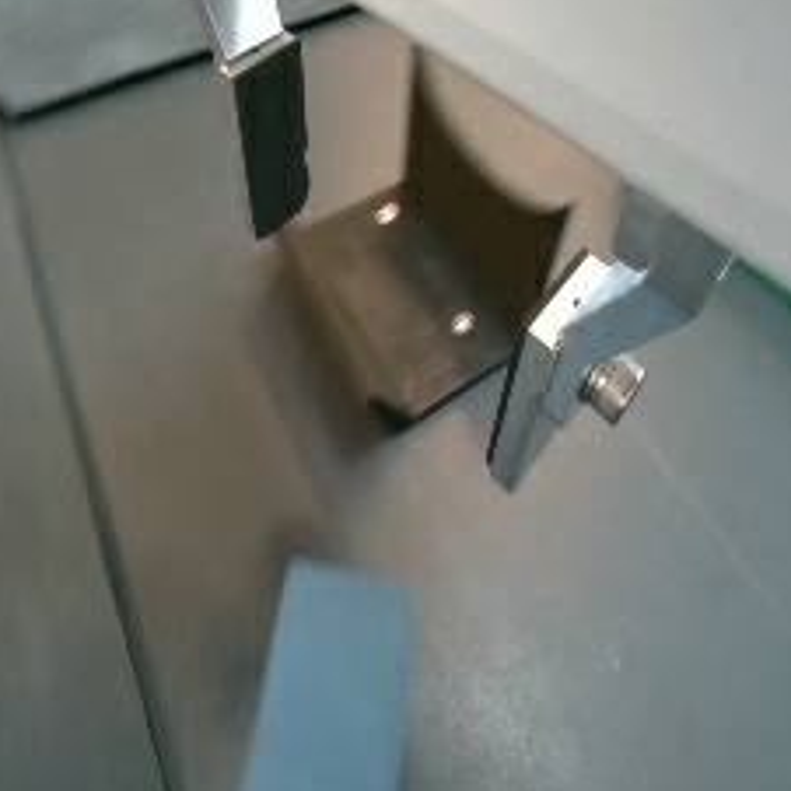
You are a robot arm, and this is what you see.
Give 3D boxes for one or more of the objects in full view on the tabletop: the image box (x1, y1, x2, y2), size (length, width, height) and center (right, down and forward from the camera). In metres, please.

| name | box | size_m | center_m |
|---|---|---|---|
| dark metal bracket | [280, 52, 570, 424] | [0.117, 0.105, 0.058] | [-0.001, -0.052, 0.290] |

